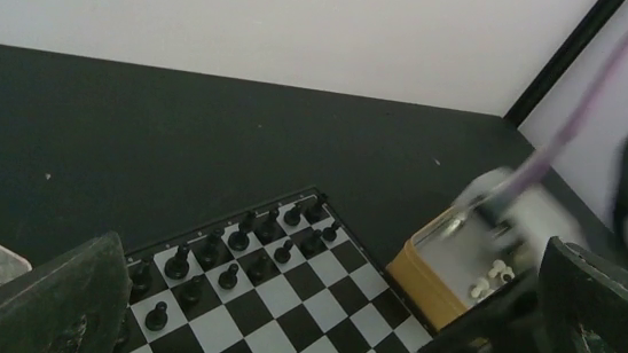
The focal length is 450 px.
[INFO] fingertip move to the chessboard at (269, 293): 58 mm left, 238 mm down, 207 mm forward.
